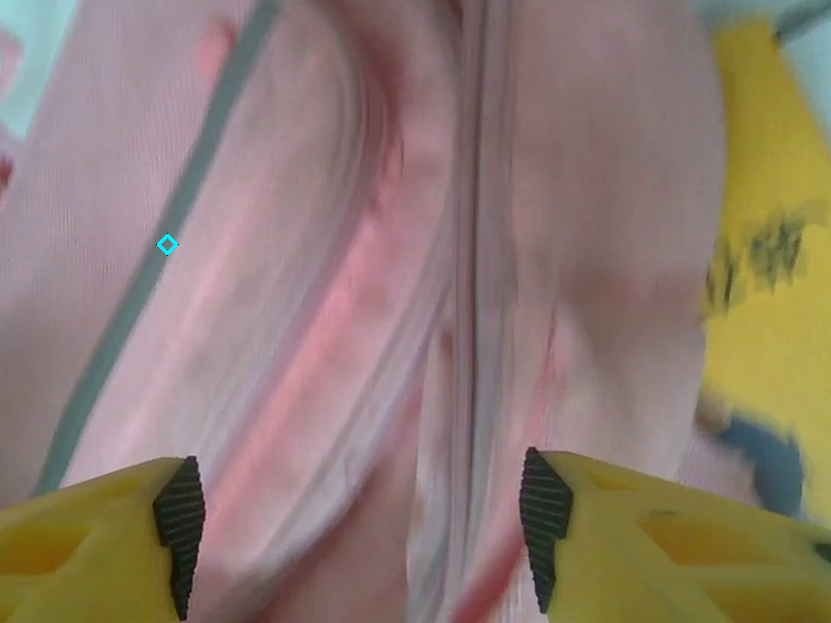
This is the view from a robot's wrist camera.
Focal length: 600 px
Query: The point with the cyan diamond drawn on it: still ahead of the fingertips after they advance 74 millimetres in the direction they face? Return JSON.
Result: {"estimate": true}
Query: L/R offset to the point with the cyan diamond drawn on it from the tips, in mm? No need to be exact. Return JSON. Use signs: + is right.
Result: {"right_mm": -59}
